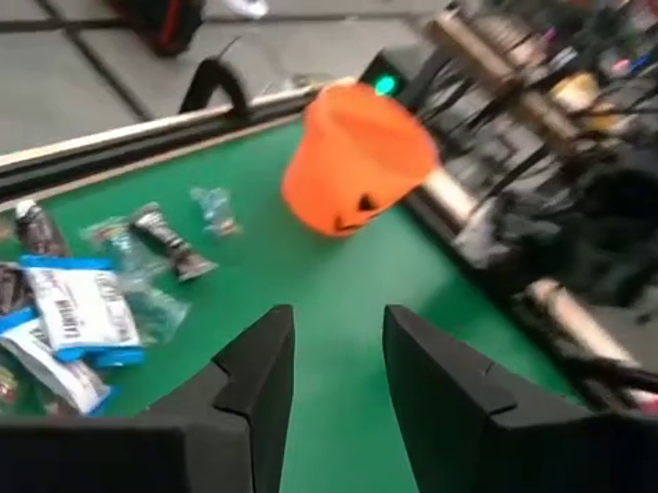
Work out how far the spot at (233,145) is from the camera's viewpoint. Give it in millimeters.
Roughly 516 mm from the viewpoint.

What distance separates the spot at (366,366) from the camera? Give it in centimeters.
Roughly 42.8 cm from the viewpoint.

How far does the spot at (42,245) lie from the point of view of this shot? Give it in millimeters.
About 311 mm.

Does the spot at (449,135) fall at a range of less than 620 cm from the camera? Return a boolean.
True

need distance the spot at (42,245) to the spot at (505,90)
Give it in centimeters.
Roughly 144.6 cm.

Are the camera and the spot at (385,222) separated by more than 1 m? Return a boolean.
False

